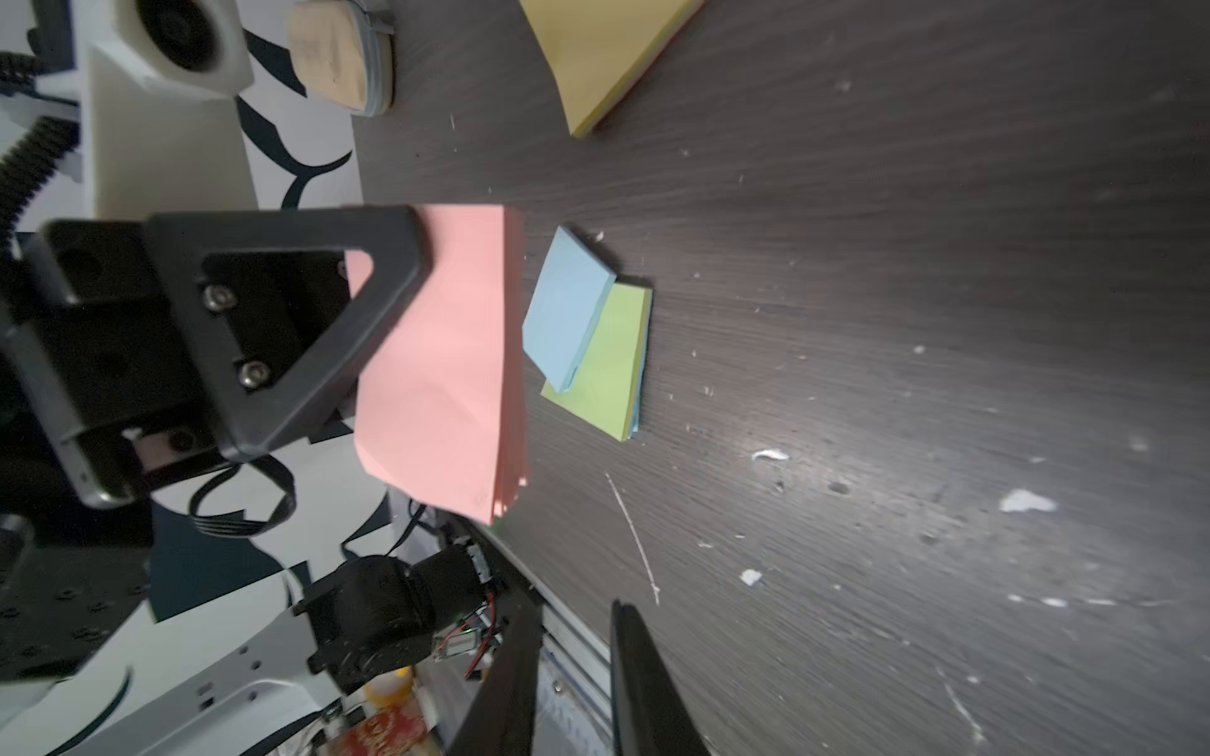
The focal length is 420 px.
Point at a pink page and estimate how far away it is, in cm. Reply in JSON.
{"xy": [438, 431], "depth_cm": 11.6}
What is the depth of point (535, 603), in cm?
36.4
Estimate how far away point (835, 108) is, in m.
0.138
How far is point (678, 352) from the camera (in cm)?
20.6
